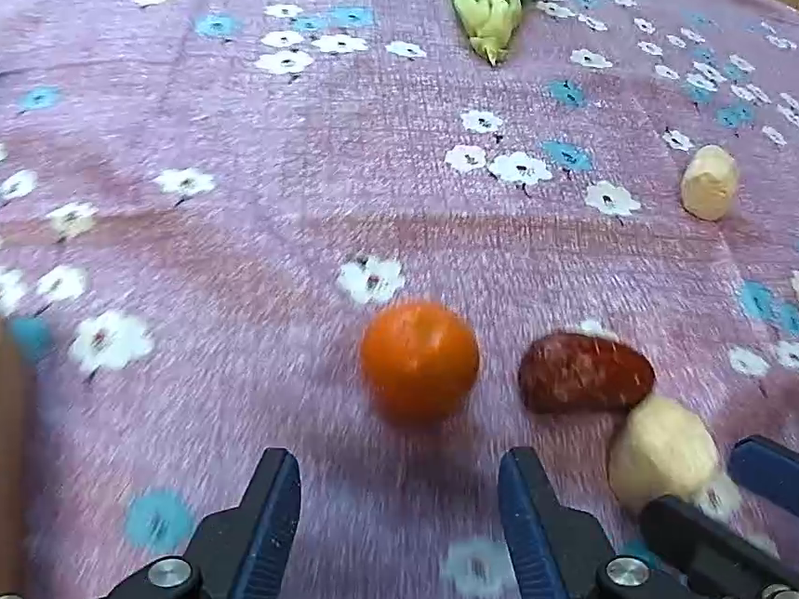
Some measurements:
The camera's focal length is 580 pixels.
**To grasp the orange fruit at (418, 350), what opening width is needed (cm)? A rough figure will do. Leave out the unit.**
3

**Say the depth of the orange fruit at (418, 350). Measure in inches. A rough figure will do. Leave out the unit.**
6

